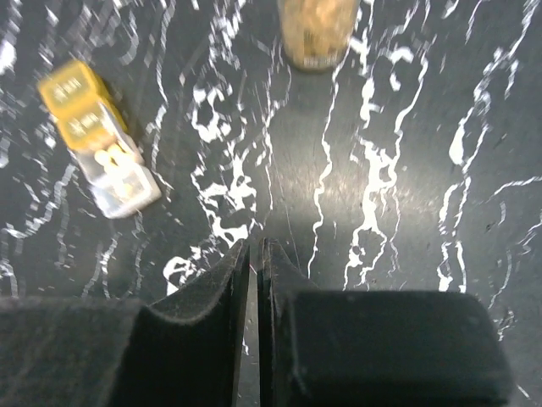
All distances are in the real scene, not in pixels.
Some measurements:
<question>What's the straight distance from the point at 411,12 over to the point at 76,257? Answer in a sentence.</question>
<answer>The distance separating the point at 411,12 and the point at 76,257 is roughly 31.8 cm.</answer>
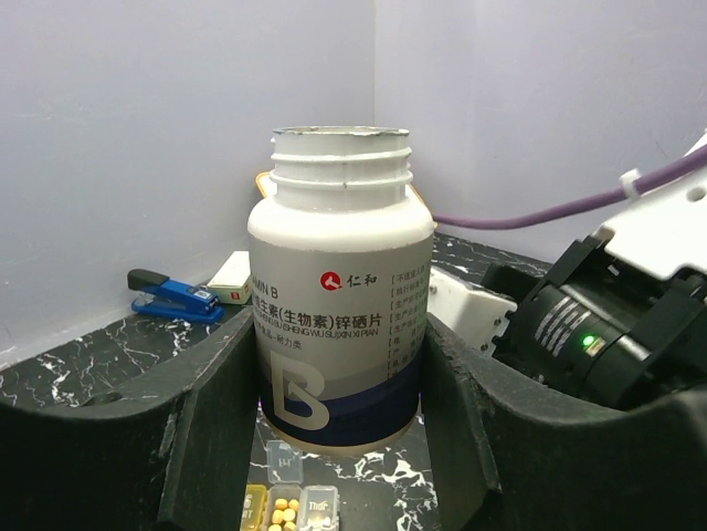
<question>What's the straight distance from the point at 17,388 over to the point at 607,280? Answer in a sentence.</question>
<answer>The distance separating the point at 17,388 and the point at 607,280 is roughly 60.6 cm.</answer>
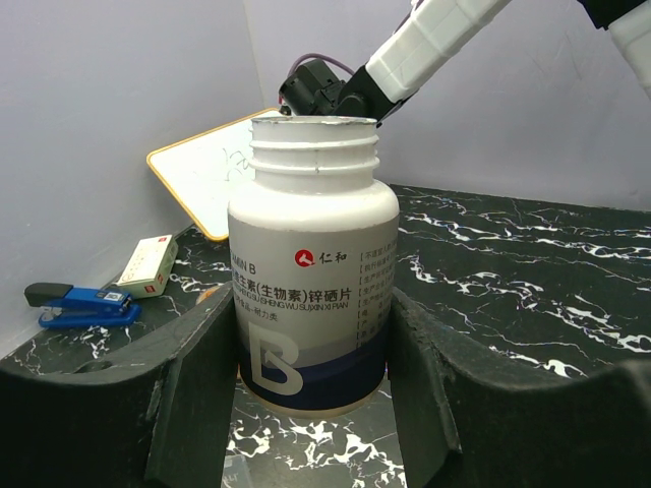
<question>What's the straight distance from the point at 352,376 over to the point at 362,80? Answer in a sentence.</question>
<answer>The distance separating the point at 352,376 and the point at 362,80 is roughly 39.3 cm.</answer>
